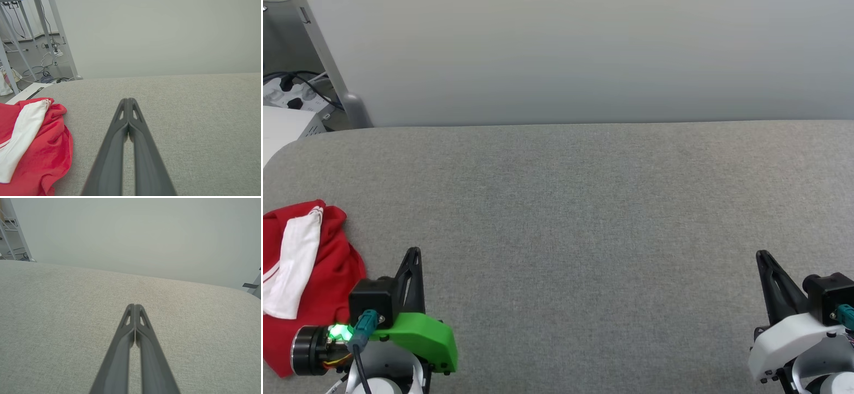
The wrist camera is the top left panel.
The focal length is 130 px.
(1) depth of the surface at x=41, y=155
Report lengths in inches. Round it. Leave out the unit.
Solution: 8
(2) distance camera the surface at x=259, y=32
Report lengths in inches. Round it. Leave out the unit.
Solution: 22
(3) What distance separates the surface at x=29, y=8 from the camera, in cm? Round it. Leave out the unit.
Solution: 231
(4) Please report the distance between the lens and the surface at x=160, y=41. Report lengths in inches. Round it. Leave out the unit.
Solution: 23
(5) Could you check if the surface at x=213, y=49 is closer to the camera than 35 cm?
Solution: No
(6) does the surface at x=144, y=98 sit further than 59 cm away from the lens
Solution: No
